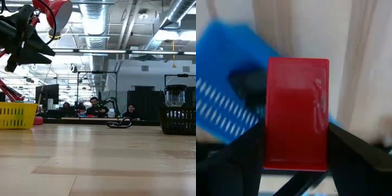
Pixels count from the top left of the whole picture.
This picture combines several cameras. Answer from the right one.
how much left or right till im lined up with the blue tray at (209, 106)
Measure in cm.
left: 9.3
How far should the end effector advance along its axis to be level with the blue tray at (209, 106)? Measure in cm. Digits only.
9.9
